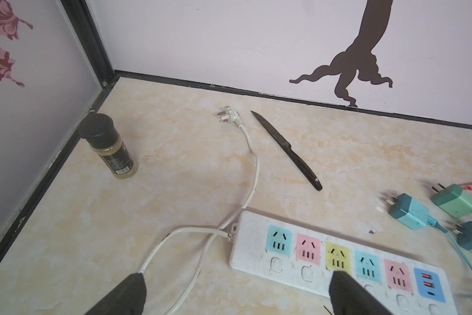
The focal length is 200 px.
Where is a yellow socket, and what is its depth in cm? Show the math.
Pixel: (337, 258)
Endpoints: (325, 257), (350, 257)
Apparent size = 350 - 325 = 25 px
True size ≈ 3.5 cm
Distance = focal length × true size / apparent size = 200 × 3.5 / 25 = 28.0 cm
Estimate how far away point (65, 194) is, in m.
0.317
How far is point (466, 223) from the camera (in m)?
0.350
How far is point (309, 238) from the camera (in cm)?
29.3
